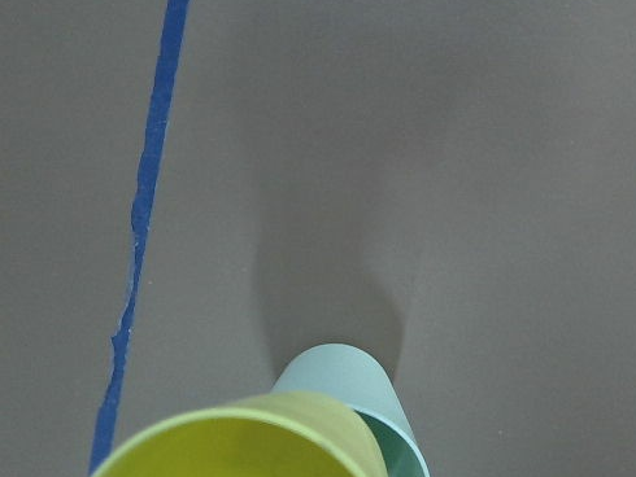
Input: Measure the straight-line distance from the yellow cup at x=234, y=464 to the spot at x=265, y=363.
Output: approximately 11.0 cm
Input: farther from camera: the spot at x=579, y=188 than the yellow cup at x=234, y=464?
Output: yes
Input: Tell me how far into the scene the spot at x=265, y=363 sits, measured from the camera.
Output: approximately 31.3 cm
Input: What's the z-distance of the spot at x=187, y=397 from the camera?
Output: approximately 31.9 cm
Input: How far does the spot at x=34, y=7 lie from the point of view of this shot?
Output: approximately 28.0 cm
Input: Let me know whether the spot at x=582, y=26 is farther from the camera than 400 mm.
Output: no
